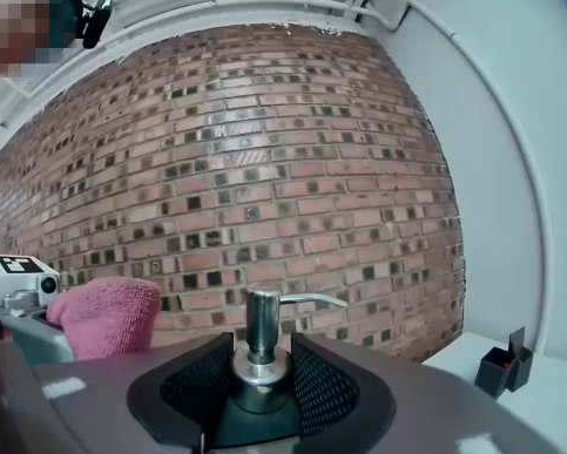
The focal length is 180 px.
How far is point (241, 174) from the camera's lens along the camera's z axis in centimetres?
54.7

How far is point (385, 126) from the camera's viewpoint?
66.9 cm

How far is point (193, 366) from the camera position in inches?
2.03

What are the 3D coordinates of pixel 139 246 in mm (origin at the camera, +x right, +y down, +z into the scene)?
(-462, 54, 463)

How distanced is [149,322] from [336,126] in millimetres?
754

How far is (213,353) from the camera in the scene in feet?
0.217

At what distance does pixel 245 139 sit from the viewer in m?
0.569

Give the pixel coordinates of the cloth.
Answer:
[108,314]

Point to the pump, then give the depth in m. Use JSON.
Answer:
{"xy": [263, 337], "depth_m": 0.076}

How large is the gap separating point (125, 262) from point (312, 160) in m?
0.717

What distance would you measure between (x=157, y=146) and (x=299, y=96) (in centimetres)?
56.0

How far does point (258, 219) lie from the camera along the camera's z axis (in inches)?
20.91

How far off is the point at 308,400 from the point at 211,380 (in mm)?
49

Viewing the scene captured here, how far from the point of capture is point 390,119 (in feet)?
2.237

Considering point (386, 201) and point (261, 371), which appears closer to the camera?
point (261, 371)

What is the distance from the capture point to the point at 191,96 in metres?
0.571

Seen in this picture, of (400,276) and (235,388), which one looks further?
(400,276)

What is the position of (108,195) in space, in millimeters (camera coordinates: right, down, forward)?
(-622, -134, 469)
